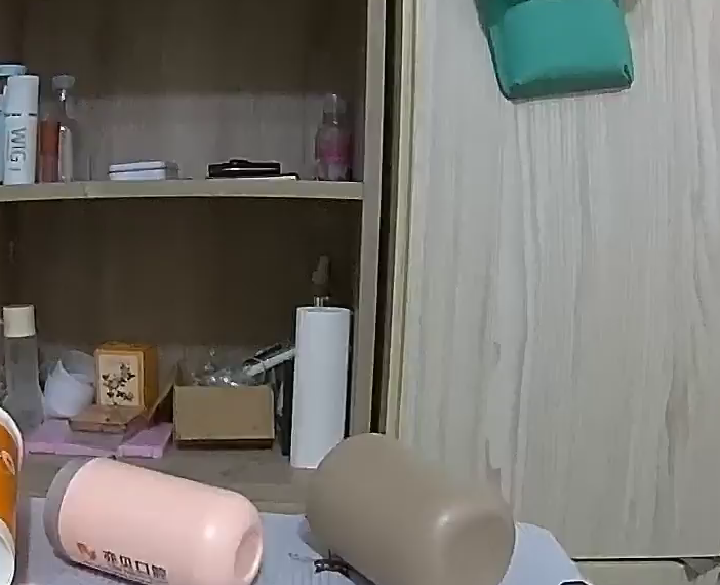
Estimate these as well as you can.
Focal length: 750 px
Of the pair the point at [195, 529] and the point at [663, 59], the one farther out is the point at [663, 59].
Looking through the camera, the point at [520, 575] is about 423 millimetres away.
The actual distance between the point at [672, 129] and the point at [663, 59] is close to 71 millimetres.
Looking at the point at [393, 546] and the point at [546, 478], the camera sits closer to the point at [393, 546].
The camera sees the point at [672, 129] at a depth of 700 millimetres.
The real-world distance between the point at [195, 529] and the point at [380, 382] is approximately 430 millimetres.
